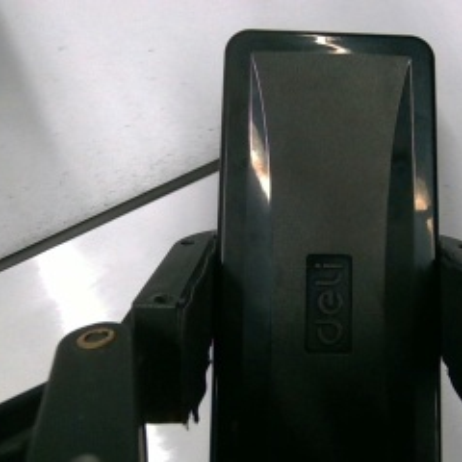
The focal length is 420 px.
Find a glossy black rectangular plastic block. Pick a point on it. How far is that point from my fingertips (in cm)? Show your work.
Where the fingertips would meet: at (311, 255), depth: about 11.2 cm
Glossy black rectangular plastic block: at (326, 328), depth: about 7.8 cm
Ahead = object depth - fingertip depth = 7.8 - 11.2 = -3.4 cm
Right of the fingertips: about 0.0 cm
Down from the fingertips: about 1.2 cm
Straight-line distance = sqrt(ahead^2 + right^2 + down^2) = sqrt((-3.4)^2 + 0.0^2 + 1.2^2) = 3.6 cm
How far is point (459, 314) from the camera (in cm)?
7.5
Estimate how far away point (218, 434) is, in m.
0.077
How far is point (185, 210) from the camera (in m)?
0.121
